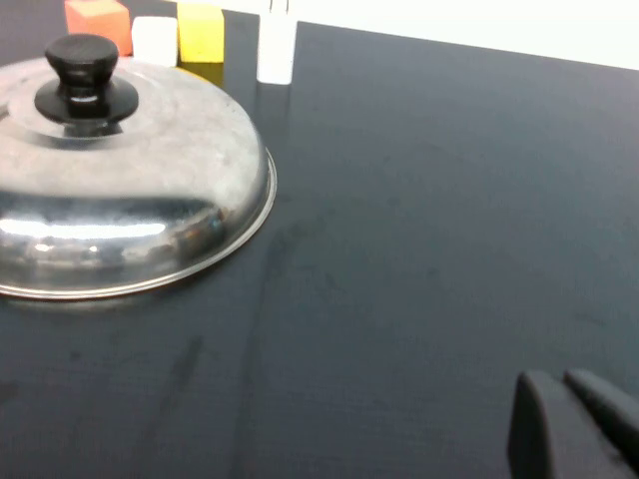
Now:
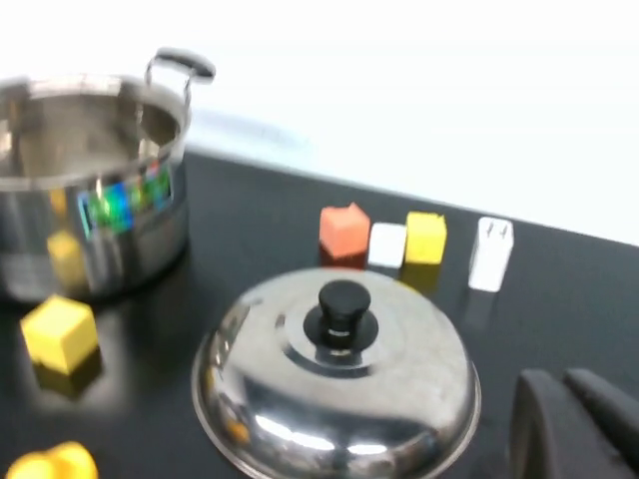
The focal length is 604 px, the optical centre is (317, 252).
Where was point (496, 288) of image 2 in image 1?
[288, 81]
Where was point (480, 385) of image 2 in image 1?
[274, 165]
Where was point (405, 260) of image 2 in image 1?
[181, 60]
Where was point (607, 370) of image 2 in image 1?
[407, 142]
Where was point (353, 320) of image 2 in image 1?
[100, 81]
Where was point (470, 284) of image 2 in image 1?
[259, 79]
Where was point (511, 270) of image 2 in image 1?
[302, 64]
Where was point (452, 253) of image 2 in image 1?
[236, 52]
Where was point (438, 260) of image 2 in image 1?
[221, 58]
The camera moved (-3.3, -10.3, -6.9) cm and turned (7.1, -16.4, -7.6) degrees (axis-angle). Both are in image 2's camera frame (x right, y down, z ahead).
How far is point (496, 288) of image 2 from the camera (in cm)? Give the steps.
Match in image 1: (288, 81)
Lens distortion: small
With the camera's turn undone = (288, 81) rotated by (-7.1, 16.4, 7.6) degrees = (480, 165)
Shift in y = 165 - 288 = -123 px
Pixels from centre = 165 - 252 = -87 px
Depth = (focal length * move down - pixels from centre * move ahead) / shift = (604 * (-10.3) - (-87) * (-6.9)) / (-123) = (-6221.2 - 600.3) / (-123) = -6821.5 / (-123) = 55.5 cm
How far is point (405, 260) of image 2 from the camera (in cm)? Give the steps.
Match in image 1: (181, 60)
Lens distortion: small
With the camera's turn undone = (181, 60) rotated by (-7.1, 16.4, 7.6) degrees = (378, 138)
Shift in y = 138 - 260 = -122 px
Pixels from centre = 138 - 252 = -114 px
Depth = (focal length * move down - pixels from centre * move ahead) / shift = (604 * (-10.3) - (-114) * (-6.9)) / (-122) = (-6221.2 - 786.6) / (-122) = -7007.8 / (-122) = 57.4 cm
